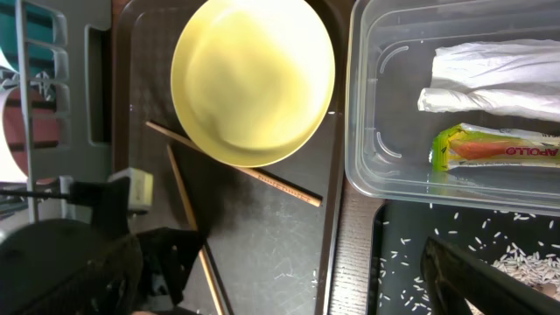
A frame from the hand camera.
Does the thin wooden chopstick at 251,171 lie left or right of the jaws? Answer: left
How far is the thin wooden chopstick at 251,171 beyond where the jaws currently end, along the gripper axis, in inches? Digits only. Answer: 8.4
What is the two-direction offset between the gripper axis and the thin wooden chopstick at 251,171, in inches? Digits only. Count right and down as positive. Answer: (-1.2, 3.1)
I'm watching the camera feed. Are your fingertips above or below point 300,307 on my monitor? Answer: above
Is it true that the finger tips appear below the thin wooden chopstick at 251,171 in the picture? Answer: yes
